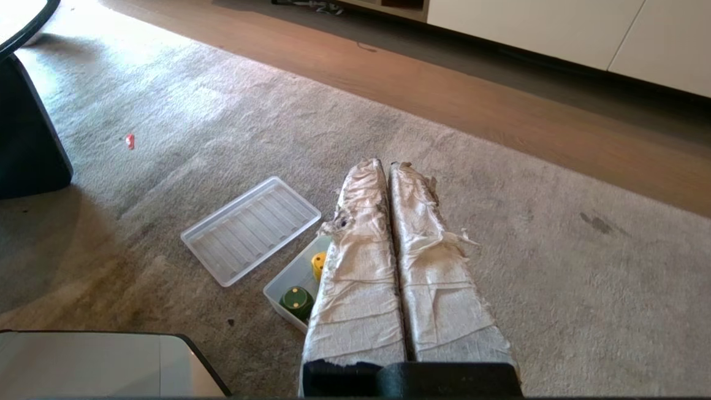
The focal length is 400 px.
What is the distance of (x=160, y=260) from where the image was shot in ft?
2.752

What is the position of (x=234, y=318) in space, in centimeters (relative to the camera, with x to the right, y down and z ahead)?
(-23.6, 22.9, 76.1)

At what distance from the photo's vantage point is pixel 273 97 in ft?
4.081

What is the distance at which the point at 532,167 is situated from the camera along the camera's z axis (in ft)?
3.508

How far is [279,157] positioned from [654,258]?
0.930 m

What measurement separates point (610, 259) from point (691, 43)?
2.173ft

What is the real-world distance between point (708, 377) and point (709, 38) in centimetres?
85.0

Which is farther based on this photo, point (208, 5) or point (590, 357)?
point (208, 5)

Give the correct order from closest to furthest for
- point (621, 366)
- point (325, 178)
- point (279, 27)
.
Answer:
point (621, 366) < point (325, 178) < point (279, 27)

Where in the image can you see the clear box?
(285, 282)

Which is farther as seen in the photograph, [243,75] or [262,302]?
[243,75]

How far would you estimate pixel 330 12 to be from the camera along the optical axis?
167.7 centimetres

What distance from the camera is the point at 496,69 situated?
1.399 m

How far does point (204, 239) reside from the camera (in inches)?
34.56

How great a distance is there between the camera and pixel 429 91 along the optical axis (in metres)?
1.298

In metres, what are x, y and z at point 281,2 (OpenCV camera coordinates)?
(-0.329, -0.872, 1.730)

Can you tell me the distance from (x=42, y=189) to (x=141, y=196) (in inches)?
9.21

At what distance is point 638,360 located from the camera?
0.730 m
